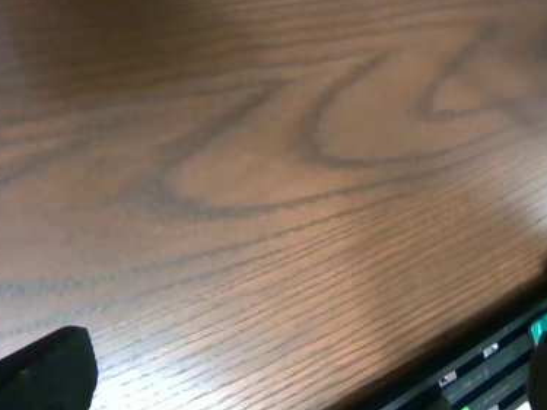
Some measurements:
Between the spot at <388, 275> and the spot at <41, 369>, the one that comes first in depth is the spot at <41, 369>.
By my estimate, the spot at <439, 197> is 13 inches from the camera.
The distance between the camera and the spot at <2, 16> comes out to 9 inches.
